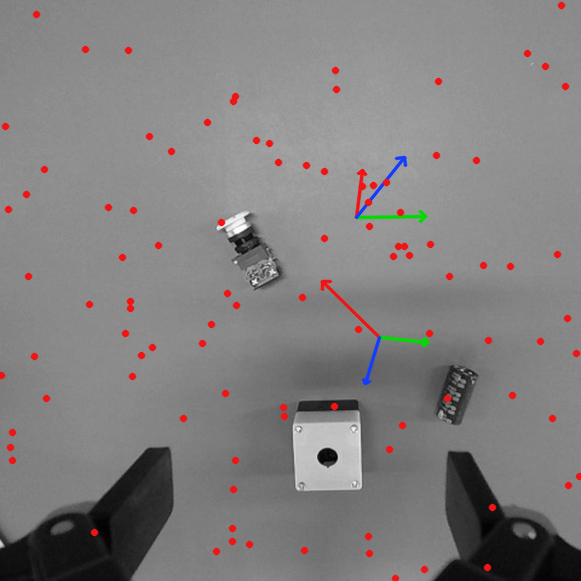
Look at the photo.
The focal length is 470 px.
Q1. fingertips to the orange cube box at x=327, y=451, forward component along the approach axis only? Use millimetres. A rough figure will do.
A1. 326 mm.

